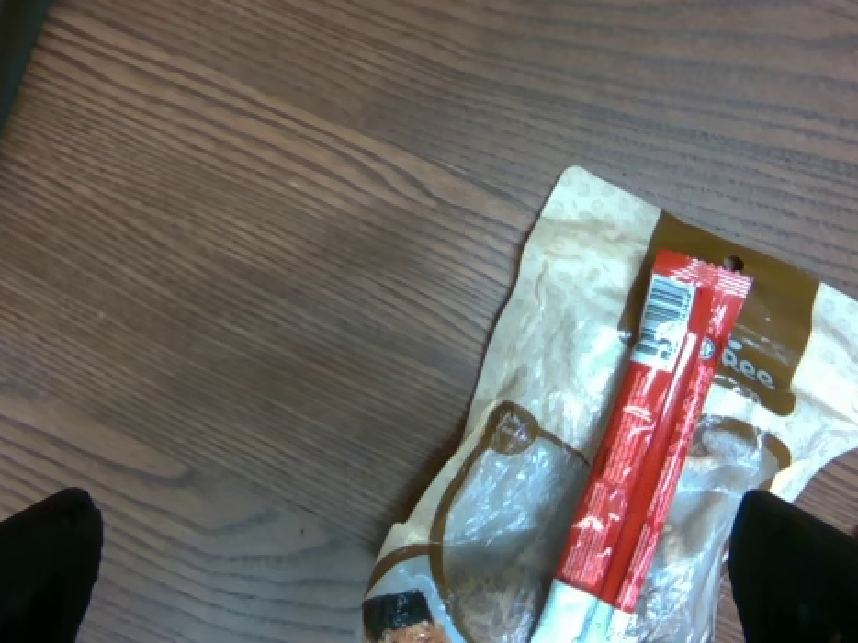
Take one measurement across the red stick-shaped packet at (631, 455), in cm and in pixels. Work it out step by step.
Physical span ≈ 2.7 cm
Opposite edges: (603, 446), (680, 470)
Apparent span = sqrt((680 - 603)^2 + (470 - 446)^2) = 81 px
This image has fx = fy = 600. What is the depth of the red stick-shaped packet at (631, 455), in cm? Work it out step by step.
Distance = focal length * physical span / apparent span = 600 * 2.7 / 81 = 20.0 cm
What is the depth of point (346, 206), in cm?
25.7
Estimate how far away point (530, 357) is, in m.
0.234
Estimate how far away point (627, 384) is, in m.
0.214
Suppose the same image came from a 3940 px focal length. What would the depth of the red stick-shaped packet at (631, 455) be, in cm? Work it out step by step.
Distance = focal length * physical span / apparent span = 3940 * 2.7 / 81 = 131.3 cm
